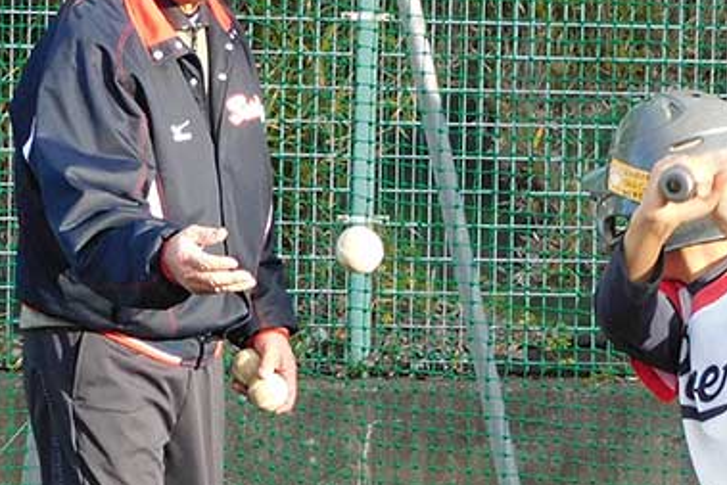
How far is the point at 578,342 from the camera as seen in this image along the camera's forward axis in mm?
19382

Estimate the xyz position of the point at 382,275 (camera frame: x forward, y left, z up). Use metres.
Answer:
(18.25, -0.08, -0.13)

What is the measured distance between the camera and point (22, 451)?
19577 mm

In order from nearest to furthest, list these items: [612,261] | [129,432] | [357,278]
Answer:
1. [612,261]
2. [129,432]
3. [357,278]

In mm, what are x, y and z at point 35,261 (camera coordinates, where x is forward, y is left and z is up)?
(9595, 686, -40)

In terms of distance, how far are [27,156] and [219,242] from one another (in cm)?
48

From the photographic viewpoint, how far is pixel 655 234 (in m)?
7.22

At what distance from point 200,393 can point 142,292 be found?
2.61 feet

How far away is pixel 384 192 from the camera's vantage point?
62.1ft

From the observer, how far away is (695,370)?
7.56 m

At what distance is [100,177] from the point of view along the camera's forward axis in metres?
9.12

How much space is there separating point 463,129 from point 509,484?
339cm

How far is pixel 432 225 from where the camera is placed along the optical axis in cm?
1895

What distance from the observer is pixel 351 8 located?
17.7 metres

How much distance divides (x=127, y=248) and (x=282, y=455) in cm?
1117

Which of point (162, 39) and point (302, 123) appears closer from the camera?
point (162, 39)

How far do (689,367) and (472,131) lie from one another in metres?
11.2

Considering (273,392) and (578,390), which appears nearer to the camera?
(273,392)

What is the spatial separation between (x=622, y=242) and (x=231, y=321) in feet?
7.89

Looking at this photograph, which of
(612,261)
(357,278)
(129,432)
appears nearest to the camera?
(612,261)

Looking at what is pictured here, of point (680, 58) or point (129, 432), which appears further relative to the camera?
point (680, 58)

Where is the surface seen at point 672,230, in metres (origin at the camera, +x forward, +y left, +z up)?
(7.23, -0.49, 0.02)

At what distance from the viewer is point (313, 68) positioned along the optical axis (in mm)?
17980
